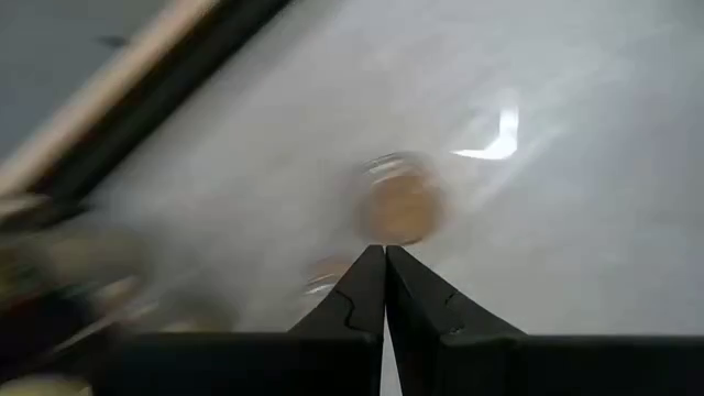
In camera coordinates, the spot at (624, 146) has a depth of 19.6 cm.
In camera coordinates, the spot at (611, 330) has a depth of 20.0 cm.
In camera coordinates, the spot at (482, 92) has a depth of 19.5 cm.
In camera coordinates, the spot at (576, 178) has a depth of 19.7 cm.
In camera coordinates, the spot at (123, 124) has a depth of 18.7 cm.
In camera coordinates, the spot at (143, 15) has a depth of 19.1 cm.
